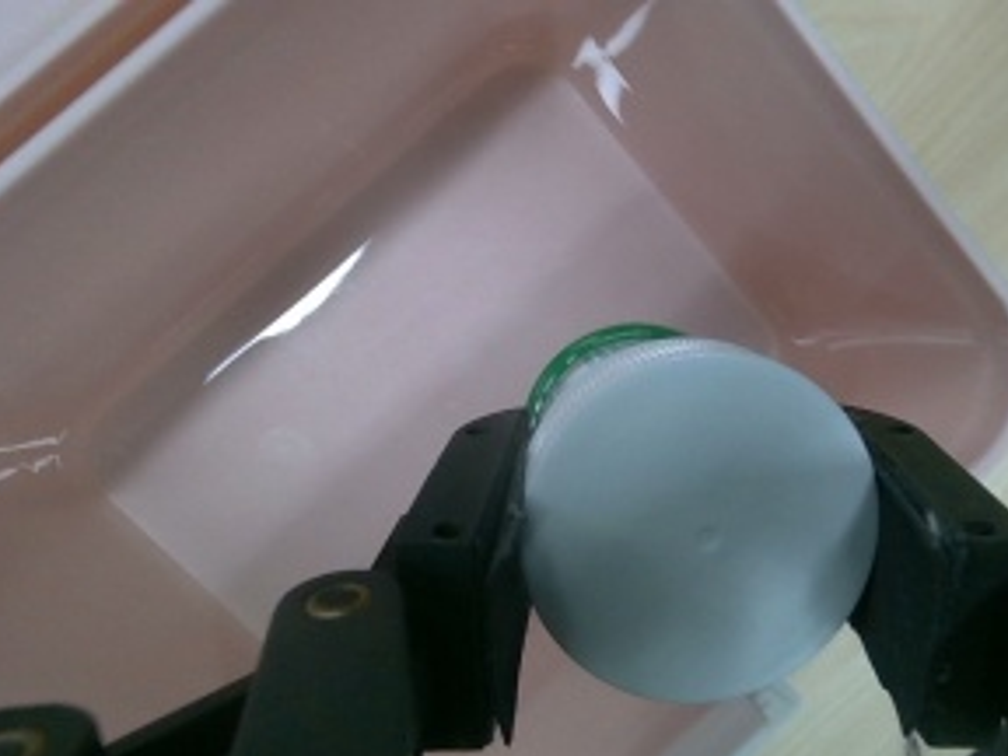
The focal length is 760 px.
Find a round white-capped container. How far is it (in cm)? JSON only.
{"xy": [691, 516], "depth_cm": 8.7}
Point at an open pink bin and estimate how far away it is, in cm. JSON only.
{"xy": [302, 295], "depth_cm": 24.8}
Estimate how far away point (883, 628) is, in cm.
8.7
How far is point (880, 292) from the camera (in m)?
0.193
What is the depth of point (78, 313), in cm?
21.1
